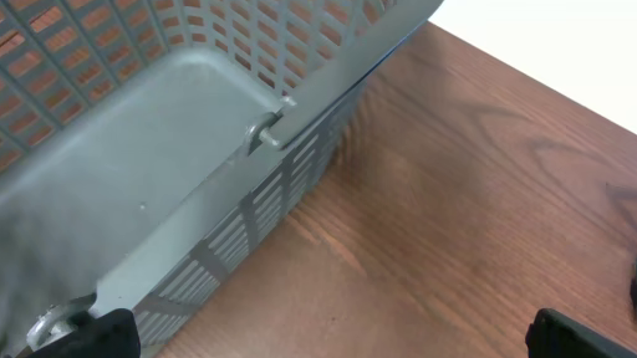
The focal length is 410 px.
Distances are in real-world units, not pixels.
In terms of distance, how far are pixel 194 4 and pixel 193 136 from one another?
5.46 inches

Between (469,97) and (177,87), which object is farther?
(469,97)

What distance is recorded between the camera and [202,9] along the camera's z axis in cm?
42.7

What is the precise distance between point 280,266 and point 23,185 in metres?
0.27

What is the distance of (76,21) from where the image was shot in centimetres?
36.0

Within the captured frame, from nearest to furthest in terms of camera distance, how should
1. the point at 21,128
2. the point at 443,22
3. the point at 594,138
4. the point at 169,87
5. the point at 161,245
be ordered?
the point at 161,245, the point at 21,128, the point at 169,87, the point at 594,138, the point at 443,22

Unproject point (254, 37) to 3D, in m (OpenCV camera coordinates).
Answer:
(-0.064, -0.142, 0.412)

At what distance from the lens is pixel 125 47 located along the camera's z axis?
0.42 meters

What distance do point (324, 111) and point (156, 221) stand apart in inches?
11.83

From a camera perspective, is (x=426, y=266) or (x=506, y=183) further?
(x=506, y=183)

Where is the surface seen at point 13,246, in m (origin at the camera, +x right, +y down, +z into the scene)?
(-0.288, 0.064, 0.385)

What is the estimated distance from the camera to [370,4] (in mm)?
299

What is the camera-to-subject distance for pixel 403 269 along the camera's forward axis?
42.3cm

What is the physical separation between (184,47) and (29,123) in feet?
0.58

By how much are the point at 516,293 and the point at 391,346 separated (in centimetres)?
14.8

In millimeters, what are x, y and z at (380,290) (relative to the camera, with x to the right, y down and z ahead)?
(64, 115, 413)

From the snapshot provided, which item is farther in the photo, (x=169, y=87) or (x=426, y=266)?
(x=169, y=87)

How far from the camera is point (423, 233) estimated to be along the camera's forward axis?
17.34 inches

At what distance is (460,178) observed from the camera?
0.47 meters

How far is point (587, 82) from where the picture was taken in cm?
50.3

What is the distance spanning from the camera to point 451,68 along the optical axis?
534 millimetres

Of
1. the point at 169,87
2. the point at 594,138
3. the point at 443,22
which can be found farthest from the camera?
the point at 443,22

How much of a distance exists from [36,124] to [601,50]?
24.25 inches
